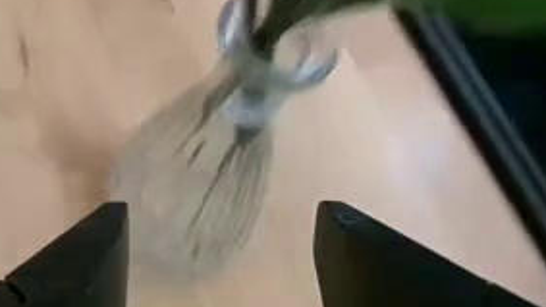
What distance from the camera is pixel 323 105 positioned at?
0.353 metres

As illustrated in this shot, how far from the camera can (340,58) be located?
37.4 cm

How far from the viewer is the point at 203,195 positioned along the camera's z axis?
232 millimetres

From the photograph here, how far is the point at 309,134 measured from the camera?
13.40 inches

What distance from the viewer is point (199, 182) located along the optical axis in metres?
0.229

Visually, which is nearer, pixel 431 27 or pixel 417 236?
pixel 417 236

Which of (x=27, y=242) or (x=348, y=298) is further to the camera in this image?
(x=27, y=242)

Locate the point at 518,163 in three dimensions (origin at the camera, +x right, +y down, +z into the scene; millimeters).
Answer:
(132, 5, 379)

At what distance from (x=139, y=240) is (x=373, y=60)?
7.26 inches

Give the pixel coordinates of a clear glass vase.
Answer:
[203, 176]

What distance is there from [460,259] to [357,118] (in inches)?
3.44

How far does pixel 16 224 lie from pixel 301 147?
0.150 m

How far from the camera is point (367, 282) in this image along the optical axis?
0.088 meters

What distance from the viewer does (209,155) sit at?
0.714ft

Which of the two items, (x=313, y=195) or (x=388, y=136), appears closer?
(x=313, y=195)

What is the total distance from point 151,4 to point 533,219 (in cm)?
23.6

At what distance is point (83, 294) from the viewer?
7.1 centimetres

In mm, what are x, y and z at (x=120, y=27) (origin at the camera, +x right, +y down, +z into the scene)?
(-82, -68, 327)
